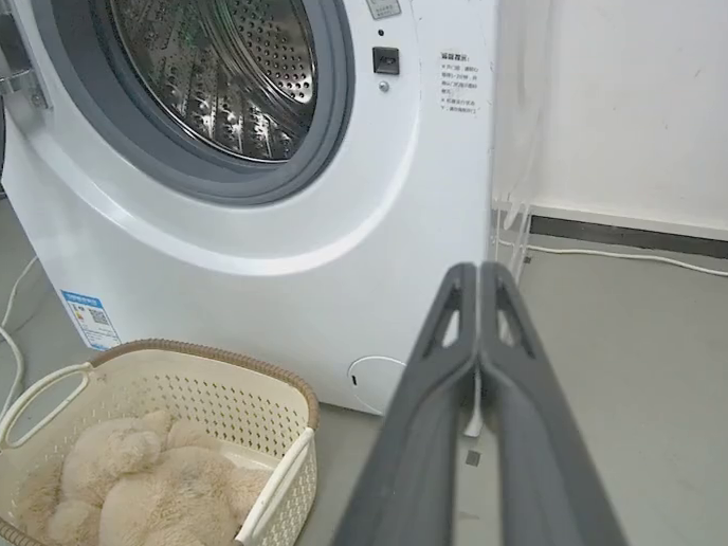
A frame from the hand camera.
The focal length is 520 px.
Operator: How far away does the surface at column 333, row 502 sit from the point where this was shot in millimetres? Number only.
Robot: 638
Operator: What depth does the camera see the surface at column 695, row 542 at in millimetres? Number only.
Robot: 532
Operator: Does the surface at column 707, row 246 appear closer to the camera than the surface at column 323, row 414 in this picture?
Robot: no
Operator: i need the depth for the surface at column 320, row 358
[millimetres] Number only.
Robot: 668
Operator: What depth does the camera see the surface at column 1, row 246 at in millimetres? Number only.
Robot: 1231
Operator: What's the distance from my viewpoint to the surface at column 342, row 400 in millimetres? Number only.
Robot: 704
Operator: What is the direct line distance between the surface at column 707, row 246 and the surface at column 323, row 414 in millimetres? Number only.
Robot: 765
